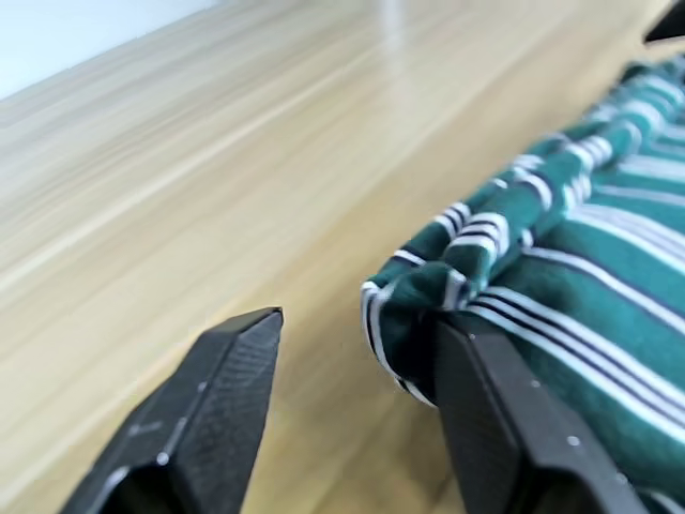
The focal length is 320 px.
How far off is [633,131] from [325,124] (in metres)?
0.161

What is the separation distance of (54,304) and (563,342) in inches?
8.24

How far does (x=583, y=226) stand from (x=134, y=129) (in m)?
0.322

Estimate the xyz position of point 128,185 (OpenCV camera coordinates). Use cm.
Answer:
(-14.3, -6.1, 21.3)

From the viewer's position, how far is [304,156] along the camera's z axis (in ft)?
0.641

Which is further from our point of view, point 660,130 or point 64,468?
point 660,130

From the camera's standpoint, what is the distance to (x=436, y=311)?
0.275 feet

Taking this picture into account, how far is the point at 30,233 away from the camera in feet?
0.654

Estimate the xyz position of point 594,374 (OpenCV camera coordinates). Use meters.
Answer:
(0.064, 0.025, 0.085)

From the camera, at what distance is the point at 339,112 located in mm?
221

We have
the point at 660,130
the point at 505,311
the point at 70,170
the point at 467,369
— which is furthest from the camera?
the point at 70,170

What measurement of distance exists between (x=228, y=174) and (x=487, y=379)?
19.0cm

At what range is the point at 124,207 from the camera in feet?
0.647

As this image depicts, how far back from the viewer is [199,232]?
0.169 meters

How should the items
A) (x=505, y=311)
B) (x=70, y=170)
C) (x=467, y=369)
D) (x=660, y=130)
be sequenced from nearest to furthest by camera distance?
1. (x=467, y=369)
2. (x=505, y=311)
3. (x=660, y=130)
4. (x=70, y=170)

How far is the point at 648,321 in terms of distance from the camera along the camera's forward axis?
88 millimetres

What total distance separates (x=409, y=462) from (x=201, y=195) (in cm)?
17.6

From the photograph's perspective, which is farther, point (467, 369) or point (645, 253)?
point (645, 253)

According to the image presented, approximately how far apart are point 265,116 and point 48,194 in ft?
0.534

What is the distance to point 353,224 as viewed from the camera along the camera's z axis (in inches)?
5.95

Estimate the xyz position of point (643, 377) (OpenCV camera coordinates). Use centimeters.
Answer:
(7.6, 2.5, 8.3)

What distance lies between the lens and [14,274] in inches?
6.92

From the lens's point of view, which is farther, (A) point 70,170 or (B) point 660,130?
(A) point 70,170
